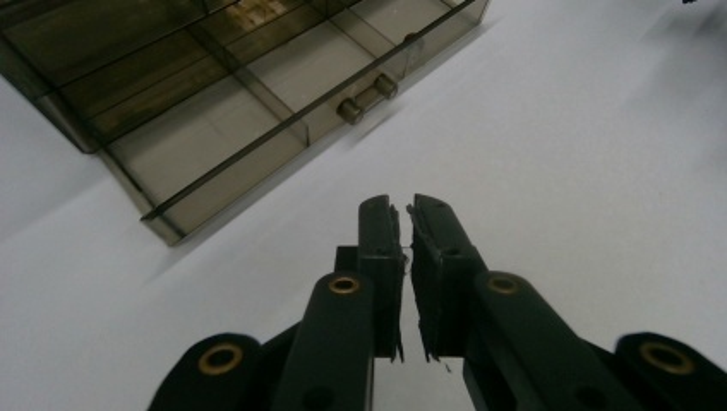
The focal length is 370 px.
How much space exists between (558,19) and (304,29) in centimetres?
17.3

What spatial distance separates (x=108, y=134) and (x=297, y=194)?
9.6 cm

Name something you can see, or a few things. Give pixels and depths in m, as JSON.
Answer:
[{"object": "divided drawer", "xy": [213, 129], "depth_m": 0.190}, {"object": "small two-knob handle", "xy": [364, 96], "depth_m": 0.187}]

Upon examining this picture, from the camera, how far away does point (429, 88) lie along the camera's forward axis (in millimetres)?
216

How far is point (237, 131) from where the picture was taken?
19.1 cm

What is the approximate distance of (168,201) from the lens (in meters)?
0.14

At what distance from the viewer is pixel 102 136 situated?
17.6 cm

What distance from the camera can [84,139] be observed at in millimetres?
171

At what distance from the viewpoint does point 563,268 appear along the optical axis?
17.2 cm

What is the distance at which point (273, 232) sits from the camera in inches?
6.69

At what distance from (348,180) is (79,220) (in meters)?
0.12

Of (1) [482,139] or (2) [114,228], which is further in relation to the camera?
(1) [482,139]

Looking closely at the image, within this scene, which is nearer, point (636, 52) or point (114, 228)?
point (114, 228)

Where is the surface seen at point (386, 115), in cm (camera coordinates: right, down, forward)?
(1.3, -5.0, 20.5)

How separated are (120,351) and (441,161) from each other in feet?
0.54

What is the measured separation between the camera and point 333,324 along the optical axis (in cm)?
6.1

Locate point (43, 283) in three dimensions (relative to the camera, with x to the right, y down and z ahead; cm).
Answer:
(-13.3, 3.2, 15.3)

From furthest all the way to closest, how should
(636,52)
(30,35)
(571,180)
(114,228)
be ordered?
(636,52), (571,180), (114,228), (30,35)
